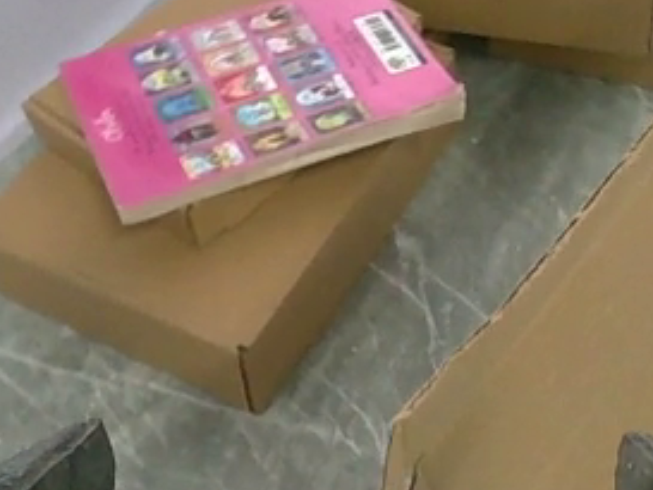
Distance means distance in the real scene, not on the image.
Question: I want to know how far the spot at (340, 240) is from the spot at (154, 333).
Answer: 4.6 inches.

Question: Please determine whether the spot at (144, 115) is closer to the camera than the spot at (630, 132). (yes/no)
Answer: Yes.

Question: The spot at (340, 240) is how far from the camera?
Answer: 21.0 inches.

Question: What distance is the spot at (355, 450) from the camera at?
Answer: 19.7 inches.

